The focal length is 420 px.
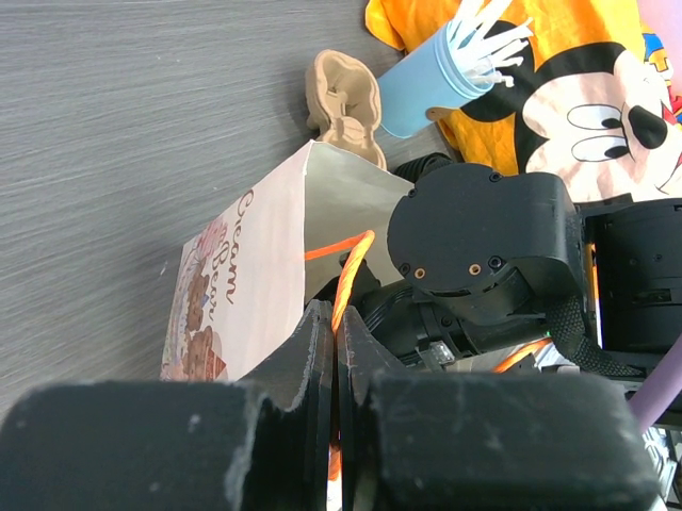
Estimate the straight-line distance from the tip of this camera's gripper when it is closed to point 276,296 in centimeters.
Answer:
5.1

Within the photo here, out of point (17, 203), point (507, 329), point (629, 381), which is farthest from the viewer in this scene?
point (17, 203)

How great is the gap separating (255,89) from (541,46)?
16.57 inches

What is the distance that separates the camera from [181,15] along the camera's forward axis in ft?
1.619

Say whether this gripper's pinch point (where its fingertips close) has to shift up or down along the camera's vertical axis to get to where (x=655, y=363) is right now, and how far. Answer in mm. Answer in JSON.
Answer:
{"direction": "down", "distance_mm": 25}

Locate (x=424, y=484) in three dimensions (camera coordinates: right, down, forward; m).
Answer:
(0.006, 0.016, 0.029)

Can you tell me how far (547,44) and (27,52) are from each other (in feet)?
2.111

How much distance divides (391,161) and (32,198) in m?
0.470

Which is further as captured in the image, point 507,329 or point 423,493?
point 507,329

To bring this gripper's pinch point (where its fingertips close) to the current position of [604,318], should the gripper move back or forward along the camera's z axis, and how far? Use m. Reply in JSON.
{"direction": "forward", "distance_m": 0.038}

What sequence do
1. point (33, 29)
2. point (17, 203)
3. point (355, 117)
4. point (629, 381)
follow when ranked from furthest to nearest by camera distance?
1. point (355, 117)
2. point (33, 29)
3. point (17, 203)
4. point (629, 381)

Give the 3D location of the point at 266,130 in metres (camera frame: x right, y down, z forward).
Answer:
(-0.096, -0.163, 0.534)

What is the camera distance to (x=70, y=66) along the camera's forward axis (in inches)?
16.16

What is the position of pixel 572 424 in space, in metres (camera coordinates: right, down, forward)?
(0.018, 0.013, 0.032)

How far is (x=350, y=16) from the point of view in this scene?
2.202 feet

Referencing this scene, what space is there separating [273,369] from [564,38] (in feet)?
2.284

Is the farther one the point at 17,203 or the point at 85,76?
the point at 85,76

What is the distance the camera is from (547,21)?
595 millimetres

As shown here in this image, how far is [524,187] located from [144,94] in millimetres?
434

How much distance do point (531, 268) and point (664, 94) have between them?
0.612 m

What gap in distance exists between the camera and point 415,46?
2.322ft

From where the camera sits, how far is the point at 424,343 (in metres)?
0.233

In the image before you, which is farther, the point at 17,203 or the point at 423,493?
the point at 17,203

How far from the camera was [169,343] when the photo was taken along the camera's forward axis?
37.7 centimetres

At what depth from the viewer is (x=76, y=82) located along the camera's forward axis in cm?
41.1

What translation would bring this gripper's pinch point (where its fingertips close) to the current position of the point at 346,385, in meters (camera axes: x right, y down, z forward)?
(0.004, 0.005, -0.074)

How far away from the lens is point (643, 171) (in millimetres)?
593
